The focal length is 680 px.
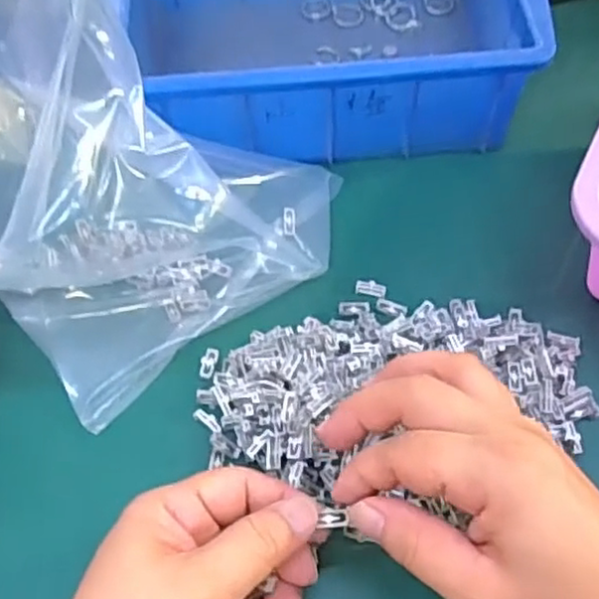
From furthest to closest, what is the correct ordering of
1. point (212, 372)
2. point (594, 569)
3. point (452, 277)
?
1. point (452, 277)
2. point (212, 372)
3. point (594, 569)

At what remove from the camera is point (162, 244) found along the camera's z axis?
1.280 feet

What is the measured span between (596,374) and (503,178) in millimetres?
140

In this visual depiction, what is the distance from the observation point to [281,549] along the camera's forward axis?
235 millimetres

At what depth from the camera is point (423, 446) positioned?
0.764 ft

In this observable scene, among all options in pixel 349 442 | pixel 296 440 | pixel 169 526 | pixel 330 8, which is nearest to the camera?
pixel 169 526

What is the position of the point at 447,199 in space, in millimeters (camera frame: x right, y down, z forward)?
(89, -59, 419)

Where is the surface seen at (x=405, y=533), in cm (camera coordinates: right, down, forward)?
(3.8, 8.3, 23.3)

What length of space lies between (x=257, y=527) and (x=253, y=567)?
1.4 centimetres

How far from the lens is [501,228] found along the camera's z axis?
0.402 meters

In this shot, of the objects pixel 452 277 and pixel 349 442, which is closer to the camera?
pixel 349 442

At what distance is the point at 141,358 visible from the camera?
1.155ft

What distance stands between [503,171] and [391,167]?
0.223ft

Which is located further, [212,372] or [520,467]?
[212,372]

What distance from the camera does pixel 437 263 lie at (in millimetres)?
390

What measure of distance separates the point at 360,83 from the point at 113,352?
0.647 ft

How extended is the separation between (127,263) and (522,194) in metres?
0.235

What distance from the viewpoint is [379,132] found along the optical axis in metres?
0.415

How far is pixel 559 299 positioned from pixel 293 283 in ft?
0.471

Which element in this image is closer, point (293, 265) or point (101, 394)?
point (101, 394)

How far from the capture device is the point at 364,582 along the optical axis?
0.941ft

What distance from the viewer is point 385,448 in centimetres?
24.1

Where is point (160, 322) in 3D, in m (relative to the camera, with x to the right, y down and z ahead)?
(-0.074, 0.013, 0.364)
